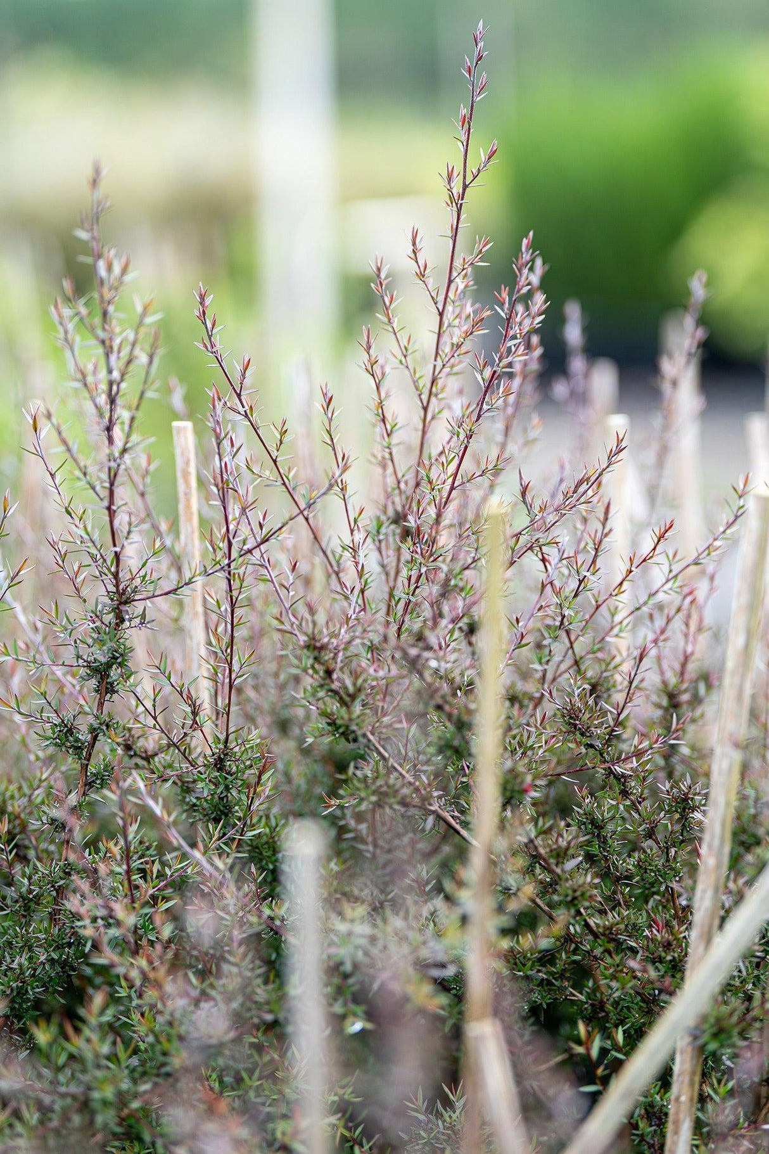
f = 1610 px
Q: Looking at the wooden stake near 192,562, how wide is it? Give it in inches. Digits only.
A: 0.3
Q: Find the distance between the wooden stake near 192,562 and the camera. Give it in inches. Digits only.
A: 31.9
